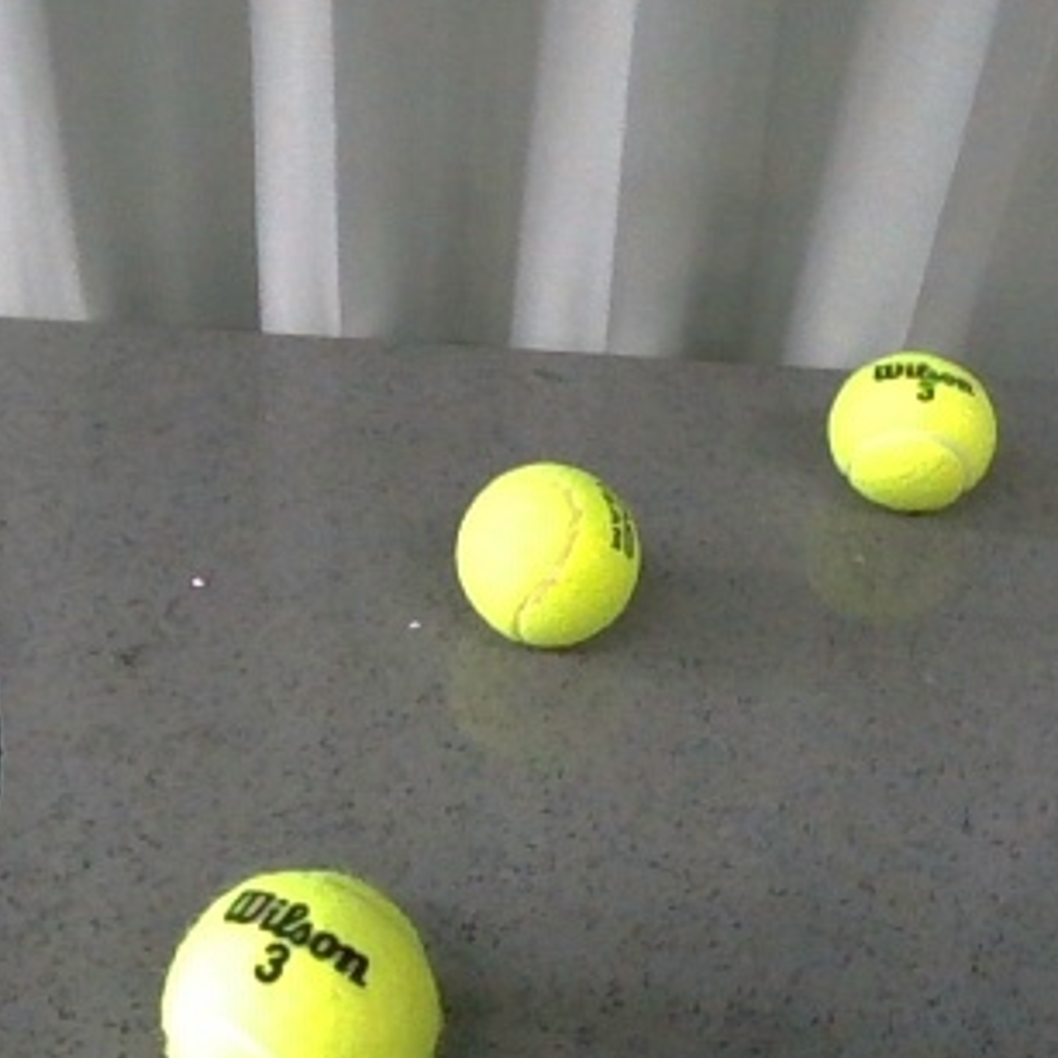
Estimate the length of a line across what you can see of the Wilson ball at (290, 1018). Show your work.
Actual size ≈ 6.8 cm
Endpoints: (160, 1018), (442, 1018)
Size in the image = 442 − 160 = 282 px
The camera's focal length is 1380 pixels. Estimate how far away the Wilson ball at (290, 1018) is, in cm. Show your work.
Depth = focal length × actual size ÷ size in the image = 1380 × 6.8 ÷ 282 = 33.3 cm
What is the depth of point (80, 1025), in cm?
36.8
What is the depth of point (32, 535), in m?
0.555
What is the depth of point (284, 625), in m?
0.513
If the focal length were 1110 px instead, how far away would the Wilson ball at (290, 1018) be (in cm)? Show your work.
Depth = focal length × actual size ÷ size in the image = 1110 × 6.8 ÷ 282 = 26.8 cm
